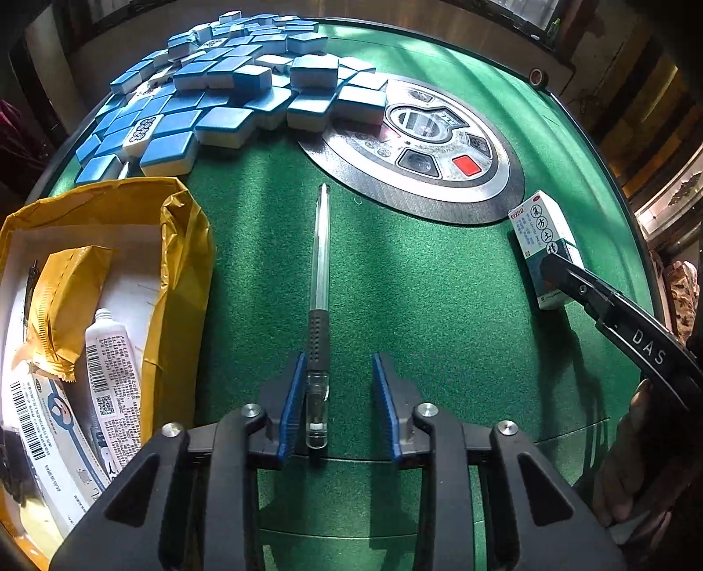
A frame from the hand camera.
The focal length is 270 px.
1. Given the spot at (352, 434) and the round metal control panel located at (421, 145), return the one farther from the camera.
round metal control panel located at (421, 145)
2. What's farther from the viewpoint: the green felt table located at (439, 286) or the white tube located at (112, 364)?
green felt table
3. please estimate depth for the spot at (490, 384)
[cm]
13.3
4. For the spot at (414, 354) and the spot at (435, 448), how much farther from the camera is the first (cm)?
7.5
